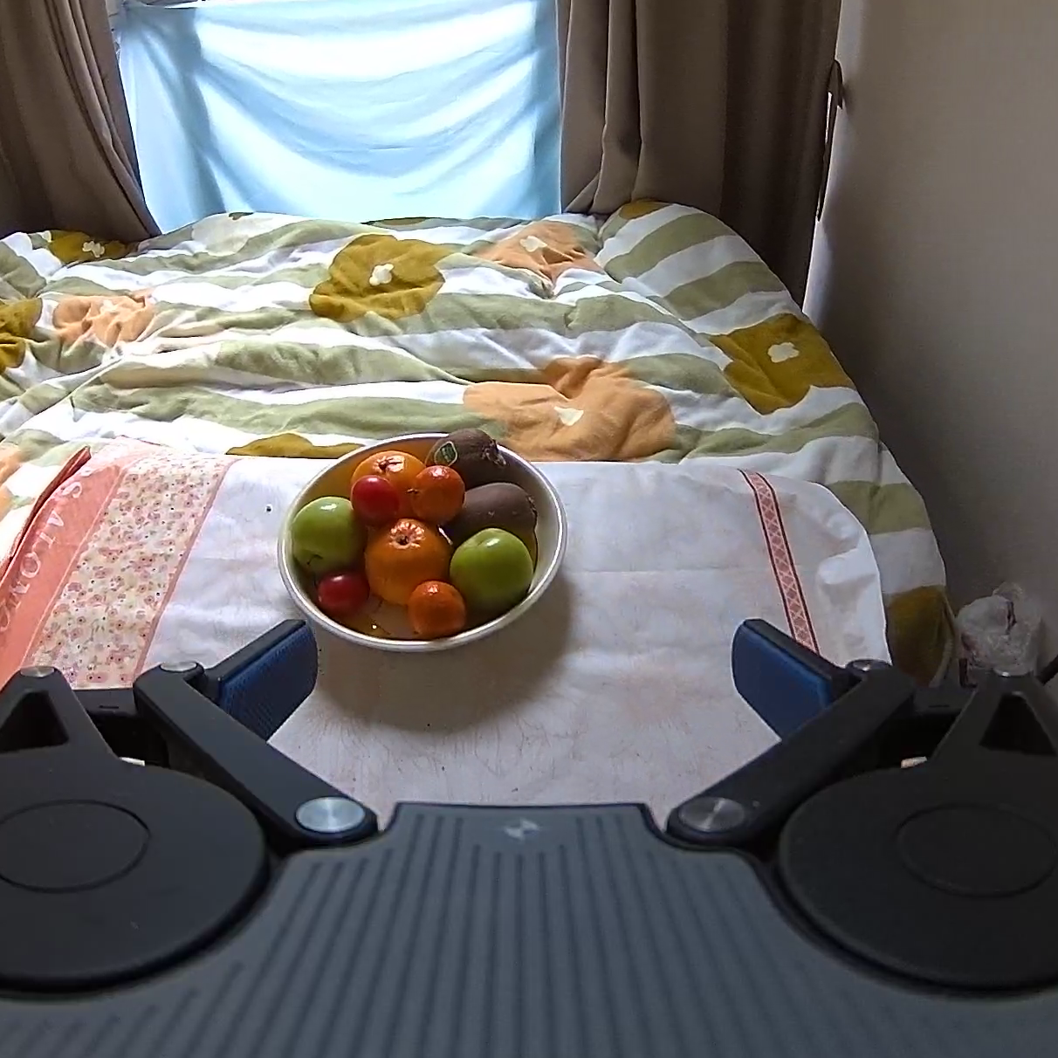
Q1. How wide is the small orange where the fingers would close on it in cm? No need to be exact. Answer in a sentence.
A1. The width across the small orange works out to 4 cm.

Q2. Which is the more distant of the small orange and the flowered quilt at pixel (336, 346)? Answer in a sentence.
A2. From the camera's viewpoint, the farther of the small orange and the flowered quilt is the flowered quilt.

